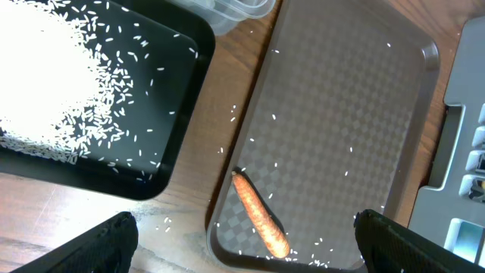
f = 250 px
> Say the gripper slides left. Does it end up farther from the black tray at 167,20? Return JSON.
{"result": false}
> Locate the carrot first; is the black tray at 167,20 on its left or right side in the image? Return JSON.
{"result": "left"}
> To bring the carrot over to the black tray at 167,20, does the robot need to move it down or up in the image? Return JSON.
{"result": "up"}
